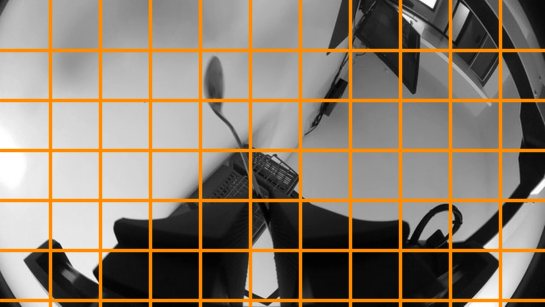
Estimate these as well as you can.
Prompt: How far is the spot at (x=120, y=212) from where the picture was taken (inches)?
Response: 6.1

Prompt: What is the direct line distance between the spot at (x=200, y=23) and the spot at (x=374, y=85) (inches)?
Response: 63.2

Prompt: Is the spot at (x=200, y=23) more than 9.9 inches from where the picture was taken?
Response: nope

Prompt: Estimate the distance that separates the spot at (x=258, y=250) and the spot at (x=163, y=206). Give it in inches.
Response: 24.0

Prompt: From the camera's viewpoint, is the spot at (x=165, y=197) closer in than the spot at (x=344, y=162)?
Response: yep

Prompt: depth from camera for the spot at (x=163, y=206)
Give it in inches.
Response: 9.0

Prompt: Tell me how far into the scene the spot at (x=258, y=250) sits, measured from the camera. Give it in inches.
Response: 28.1

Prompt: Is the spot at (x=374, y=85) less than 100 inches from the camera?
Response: yep

